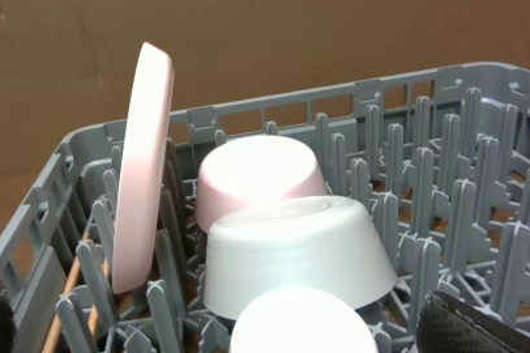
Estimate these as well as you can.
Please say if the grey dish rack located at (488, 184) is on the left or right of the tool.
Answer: Should be right.
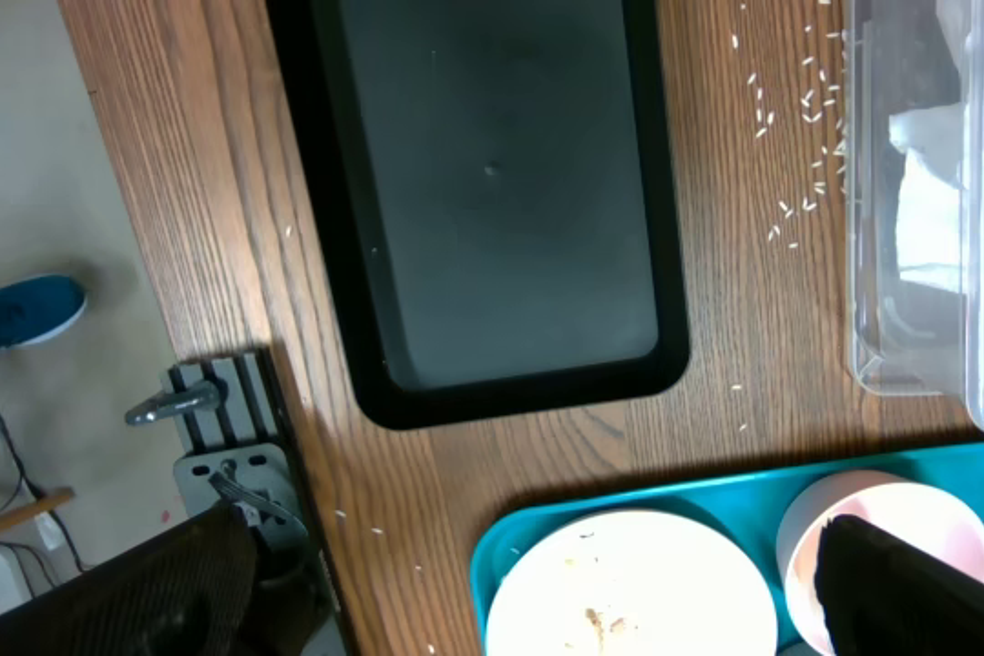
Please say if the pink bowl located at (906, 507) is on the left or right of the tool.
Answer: Should be right.
